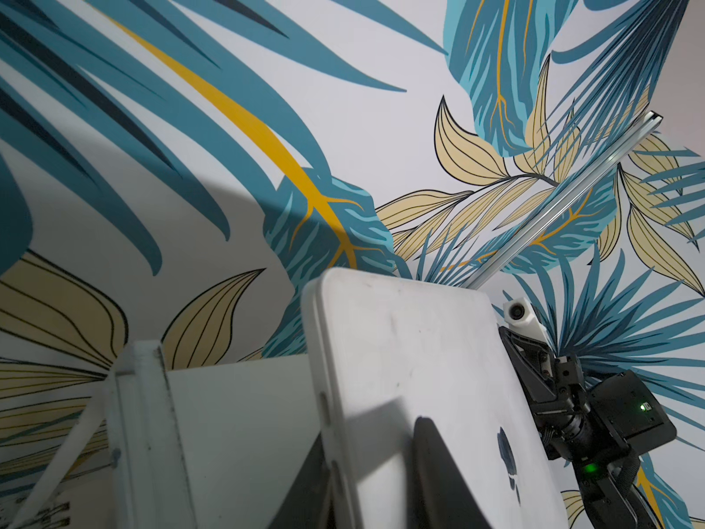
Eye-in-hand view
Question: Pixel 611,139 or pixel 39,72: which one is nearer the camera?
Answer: Pixel 39,72.

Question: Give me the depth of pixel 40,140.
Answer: Roughly 157mm.

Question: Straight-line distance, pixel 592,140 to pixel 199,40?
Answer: Roughly 724mm.

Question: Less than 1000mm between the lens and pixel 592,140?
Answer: Yes.

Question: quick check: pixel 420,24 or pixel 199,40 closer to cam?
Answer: Pixel 199,40.

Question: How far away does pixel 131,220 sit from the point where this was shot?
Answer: Roughly 208mm.

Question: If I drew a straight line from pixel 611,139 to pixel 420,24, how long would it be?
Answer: Roughly 677mm.

